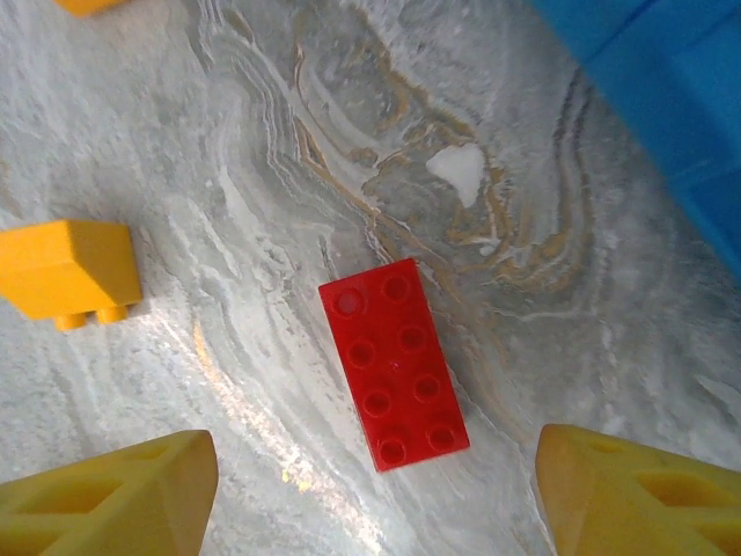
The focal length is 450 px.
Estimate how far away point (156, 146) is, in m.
0.163
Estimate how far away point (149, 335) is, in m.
0.167
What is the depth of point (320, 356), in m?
0.163
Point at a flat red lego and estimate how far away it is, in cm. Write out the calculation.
Pixel: (395, 363)
Opposite edges: (365, 271), (422, 460)
Span in the image = sqrt((422 - 365)**2 + (460 - 271)**2) = 197 px
Real span ~ 6.3 cm
Depth = focal length * real span / span in the image = 450 * 6.3 / 197 = 14.4 cm
